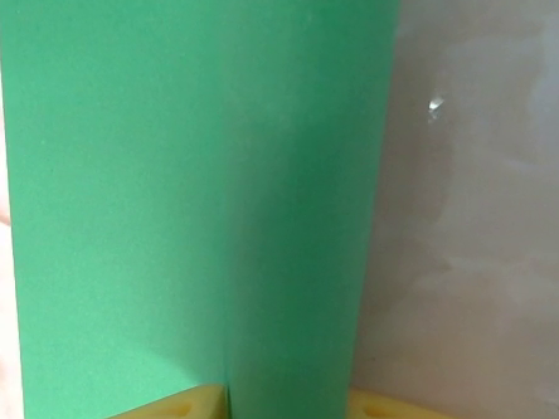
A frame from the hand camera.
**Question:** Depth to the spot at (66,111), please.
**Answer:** 9.7 cm

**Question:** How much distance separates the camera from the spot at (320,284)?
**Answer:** 6.7 cm

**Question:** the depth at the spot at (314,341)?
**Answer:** 6.9 cm

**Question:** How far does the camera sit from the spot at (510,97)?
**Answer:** 6.5 cm

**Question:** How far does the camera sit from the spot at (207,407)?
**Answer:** 7.8 cm

